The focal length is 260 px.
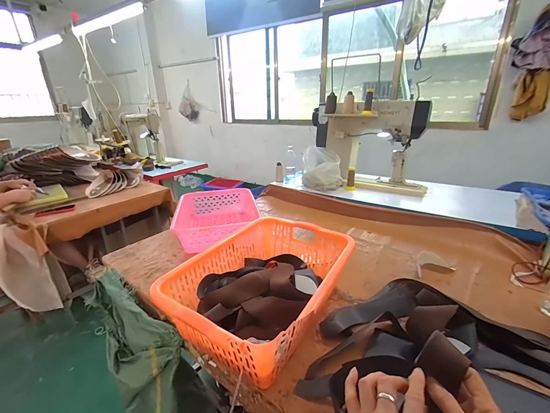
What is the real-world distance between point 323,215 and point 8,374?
173.6cm

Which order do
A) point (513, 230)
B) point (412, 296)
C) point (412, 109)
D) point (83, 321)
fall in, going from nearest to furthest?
point (412, 296) < point (513, 230) < point (412, 109) < point (83, 321)

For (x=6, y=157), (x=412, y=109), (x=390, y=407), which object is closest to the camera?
(x=390, y=407)

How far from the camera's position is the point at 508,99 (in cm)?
185.4

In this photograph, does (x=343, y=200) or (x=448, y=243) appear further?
(x=343, y=200)

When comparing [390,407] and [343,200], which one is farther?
[343,200]

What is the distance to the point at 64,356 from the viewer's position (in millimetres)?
1363

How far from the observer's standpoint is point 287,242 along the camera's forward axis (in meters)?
0.851

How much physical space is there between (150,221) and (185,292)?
1.293 meters

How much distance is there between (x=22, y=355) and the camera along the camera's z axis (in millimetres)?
1396

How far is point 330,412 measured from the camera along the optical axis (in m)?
0.456

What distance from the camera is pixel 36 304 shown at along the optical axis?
144.8 centimetres

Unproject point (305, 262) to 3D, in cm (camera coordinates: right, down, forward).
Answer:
(9.8, 17.8, 83.0)

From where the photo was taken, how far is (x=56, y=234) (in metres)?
1.264

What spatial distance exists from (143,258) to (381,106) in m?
1.261

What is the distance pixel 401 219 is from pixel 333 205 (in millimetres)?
319

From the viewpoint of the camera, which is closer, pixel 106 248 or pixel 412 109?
pixel 412 109

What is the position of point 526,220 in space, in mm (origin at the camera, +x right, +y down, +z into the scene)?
(933, 53, 973)

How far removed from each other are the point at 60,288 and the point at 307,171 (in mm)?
1554

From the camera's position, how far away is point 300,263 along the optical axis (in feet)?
2.702

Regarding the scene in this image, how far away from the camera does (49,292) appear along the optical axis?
57.77 inches

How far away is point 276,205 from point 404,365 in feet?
3.609

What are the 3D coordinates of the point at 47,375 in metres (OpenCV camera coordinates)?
(-1.103, 0.817, 1.271)
